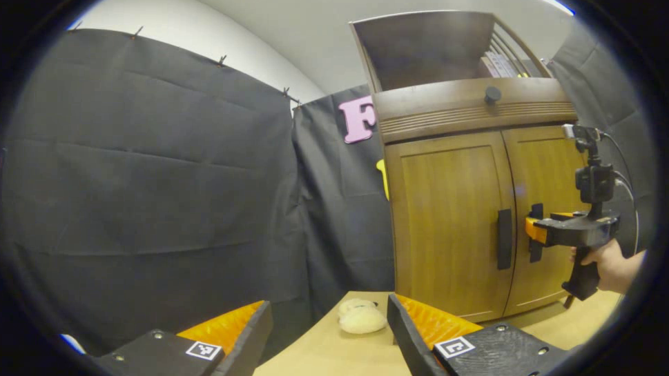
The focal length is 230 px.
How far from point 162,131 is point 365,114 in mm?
1293

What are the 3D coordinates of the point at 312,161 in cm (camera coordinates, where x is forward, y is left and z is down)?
(151.9, 15.3, -20.8)

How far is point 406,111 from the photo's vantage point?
0.49 meters

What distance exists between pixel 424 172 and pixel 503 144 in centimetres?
21.2

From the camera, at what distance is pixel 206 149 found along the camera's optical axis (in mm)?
1017

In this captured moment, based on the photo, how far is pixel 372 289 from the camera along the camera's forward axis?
1.24 m

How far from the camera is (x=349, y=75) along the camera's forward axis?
243.0 cm

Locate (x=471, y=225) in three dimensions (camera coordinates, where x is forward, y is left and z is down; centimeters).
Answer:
(39.9, -29.4, 8.9)

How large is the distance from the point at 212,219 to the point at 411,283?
94.6cm

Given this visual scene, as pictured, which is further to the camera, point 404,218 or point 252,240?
point 252,240

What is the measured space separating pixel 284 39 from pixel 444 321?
2.71 meters

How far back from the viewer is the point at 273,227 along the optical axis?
125.5 centimetres

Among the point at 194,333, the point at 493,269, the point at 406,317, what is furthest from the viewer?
the point at 493,269

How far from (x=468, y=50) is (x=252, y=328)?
107.5 centimetres

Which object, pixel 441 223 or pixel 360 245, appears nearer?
pixel 441 223

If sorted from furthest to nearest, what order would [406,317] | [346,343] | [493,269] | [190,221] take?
1. [190,221]
2. [346,343]
3. [493,269]
4. [406,317]

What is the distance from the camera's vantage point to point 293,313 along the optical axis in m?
1.17

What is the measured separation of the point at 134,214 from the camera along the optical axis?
2.154 feet

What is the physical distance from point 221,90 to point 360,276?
5.343 ft

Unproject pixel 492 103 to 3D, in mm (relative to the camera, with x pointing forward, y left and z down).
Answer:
(392, -384, -229)

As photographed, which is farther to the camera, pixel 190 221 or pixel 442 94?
pixel 190 221

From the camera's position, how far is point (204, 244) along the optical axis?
90.0cm

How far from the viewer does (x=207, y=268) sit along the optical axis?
0.88m
